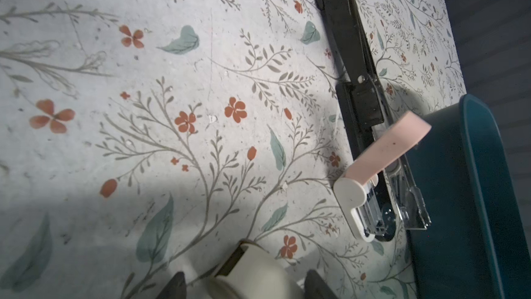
Determine whether a 4cm forward translation of the gripper leaves the fingertips short of the point level with the pink-and-white stapler seen at (360, 203).
yes

Work out the camera-relative left/right, up/down and forward/back move that takes the teal tray seen at (475, 203) to the spot where the long black stapler seen at (351, 60) is. [cm]
left 11.6, up 12.7 and forward 0.2

If the gripper wants to line up with the pink-and-white stapler seen at (360, 203), which way should it move laterally?
right

Toward the pink-and-white stapler seen at (360, 203) in the image: is the long black stapler seen at (351, 60) moved up or down?
down

